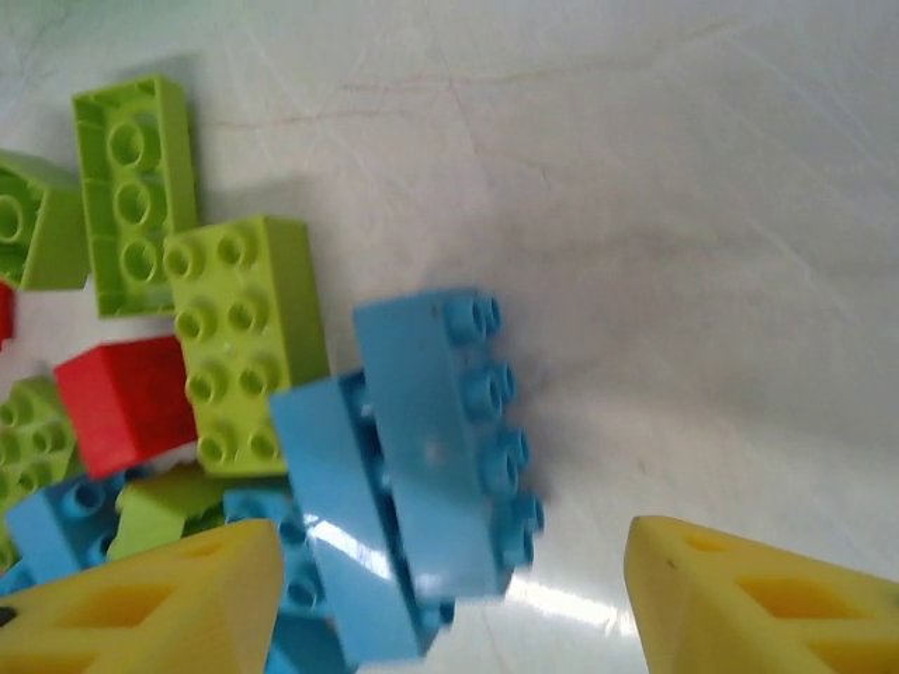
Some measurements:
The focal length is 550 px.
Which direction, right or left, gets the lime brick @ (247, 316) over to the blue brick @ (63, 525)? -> left
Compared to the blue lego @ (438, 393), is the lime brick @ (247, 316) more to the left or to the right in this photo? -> left
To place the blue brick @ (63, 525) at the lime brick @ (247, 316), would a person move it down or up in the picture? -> up
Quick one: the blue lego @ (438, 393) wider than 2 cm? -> yes
